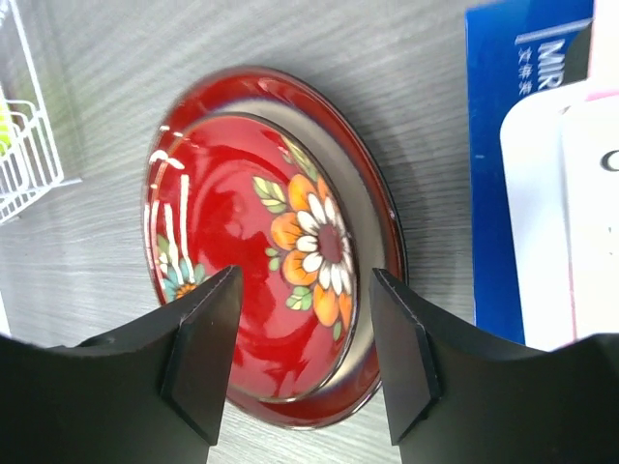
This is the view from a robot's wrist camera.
Calculate the distance from point (122, 300) to point (187, 447). Use inches. Tell me briefly.
Approximately 12.6 inches.
If you measured straight from point (315, 143) to point (542, 388) with a ruler, what would you get? Use inches. Tell me briefly.
roughly 5.6 inches
please estimate depth for point (315, 143)
Use inches. Tell me briefly.
About 6.7 inches from the camera.
the depth at point (187, 447)? Use inches. Tell me briefly.
Approximately 3.4 inches.
Can you tell how far point (122, 300) is from the camera? Use inches. Tell me briefly.
That's 14.4 inches.
what depth is point (535, 78) at
Use inches. Tell me briefly.
Estimated at 4.8 inches.
Measure point (535, 78) to point (197, 271), straight line. Use inches. Tell me briefly.
Roughly 8.1 inches in a straight line.
